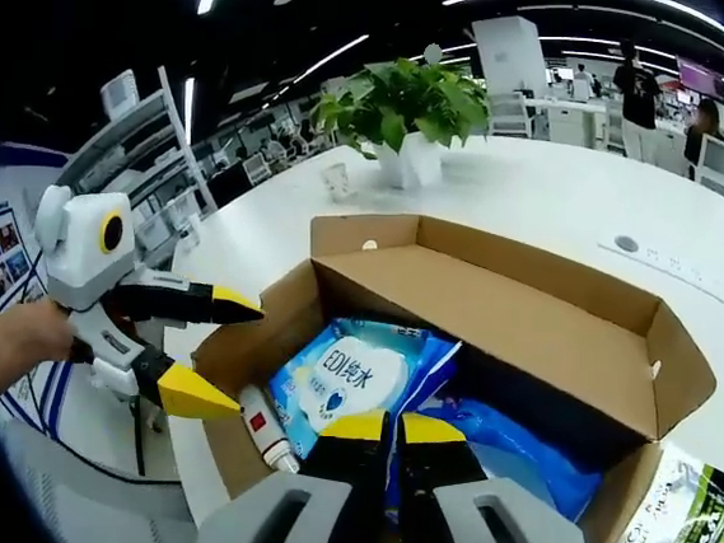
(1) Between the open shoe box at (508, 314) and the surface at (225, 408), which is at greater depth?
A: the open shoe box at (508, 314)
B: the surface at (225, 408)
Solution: A
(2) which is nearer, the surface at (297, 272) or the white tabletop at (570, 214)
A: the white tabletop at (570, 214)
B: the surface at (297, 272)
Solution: B
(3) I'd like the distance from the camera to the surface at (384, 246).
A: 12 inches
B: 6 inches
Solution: A
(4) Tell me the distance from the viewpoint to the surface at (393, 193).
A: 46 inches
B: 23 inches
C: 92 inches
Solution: B
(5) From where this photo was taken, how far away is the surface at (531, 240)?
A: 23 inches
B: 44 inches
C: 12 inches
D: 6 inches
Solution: C
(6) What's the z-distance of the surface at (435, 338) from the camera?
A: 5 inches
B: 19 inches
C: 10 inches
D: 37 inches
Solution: A
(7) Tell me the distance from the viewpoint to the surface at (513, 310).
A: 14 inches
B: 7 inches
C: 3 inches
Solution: B
